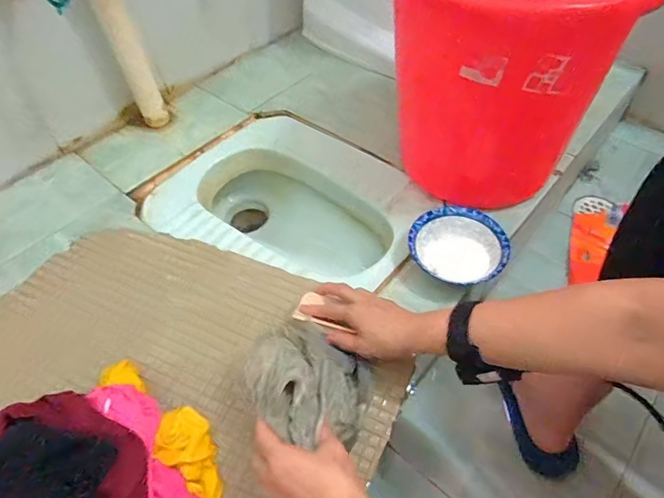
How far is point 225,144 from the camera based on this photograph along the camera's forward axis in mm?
865

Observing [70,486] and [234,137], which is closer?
[70,486]

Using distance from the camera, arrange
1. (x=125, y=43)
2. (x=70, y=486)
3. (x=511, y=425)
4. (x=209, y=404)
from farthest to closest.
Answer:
(x=125, y=43) → (x=511, y=425) → (x=209, y=404) → (x=70, y=486)

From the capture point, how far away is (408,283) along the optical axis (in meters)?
0.63

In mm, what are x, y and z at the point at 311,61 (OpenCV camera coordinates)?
(-47, -444, 1022)

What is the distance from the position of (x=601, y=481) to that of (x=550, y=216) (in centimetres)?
49.1

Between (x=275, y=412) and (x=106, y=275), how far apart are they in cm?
40.9

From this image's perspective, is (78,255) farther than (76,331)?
Yes

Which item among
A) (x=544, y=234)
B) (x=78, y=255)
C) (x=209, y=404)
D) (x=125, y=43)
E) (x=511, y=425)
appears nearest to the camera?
(x=209, y=404)

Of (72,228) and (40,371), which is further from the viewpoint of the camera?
(72,228)

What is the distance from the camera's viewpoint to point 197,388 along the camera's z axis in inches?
22.12

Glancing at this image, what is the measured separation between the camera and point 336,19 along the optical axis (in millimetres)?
1011

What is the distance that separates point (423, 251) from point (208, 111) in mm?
579

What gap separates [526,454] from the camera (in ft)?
1.99

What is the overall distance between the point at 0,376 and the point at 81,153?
0.42 meters

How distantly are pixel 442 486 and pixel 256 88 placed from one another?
0.84 m

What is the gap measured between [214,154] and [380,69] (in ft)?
1.37

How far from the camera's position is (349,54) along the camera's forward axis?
1.01m

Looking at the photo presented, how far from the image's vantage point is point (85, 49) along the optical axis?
78.8 centimetres

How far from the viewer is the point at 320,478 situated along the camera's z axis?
0.36 m

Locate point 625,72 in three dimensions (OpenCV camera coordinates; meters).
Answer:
(0.633, -0.380, 0.886)

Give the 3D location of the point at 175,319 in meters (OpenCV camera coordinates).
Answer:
(-0.225, 0.101, 0.636)

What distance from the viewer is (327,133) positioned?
33.69 inches
